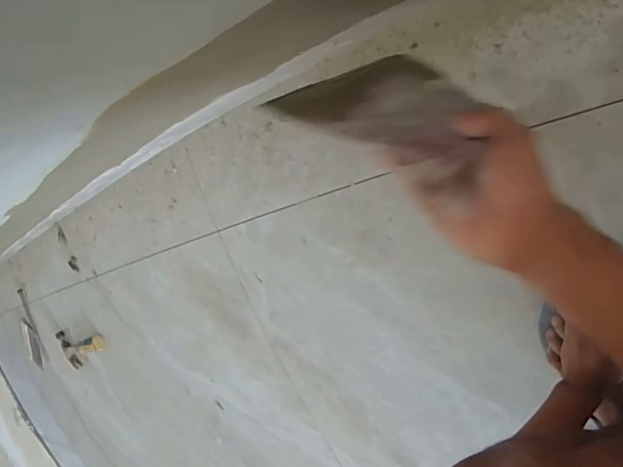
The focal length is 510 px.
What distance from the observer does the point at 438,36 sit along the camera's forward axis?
1.589 ft

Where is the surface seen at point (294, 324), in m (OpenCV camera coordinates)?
(-0.029, 0.133, 0.755)

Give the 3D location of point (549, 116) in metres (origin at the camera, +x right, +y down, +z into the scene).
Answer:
(0.230, -0.116, 0.450)

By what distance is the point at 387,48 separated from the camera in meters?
0.520

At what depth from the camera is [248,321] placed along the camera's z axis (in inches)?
31.94

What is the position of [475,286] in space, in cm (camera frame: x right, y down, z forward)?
(18.6, 6.3, 55.9)

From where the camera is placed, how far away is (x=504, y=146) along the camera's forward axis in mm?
313

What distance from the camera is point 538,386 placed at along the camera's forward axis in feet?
1.827

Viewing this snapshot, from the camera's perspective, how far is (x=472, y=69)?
0.478 meters

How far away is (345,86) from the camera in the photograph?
0.360 meters

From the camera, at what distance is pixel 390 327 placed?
0.650m

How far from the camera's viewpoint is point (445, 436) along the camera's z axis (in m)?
0.669
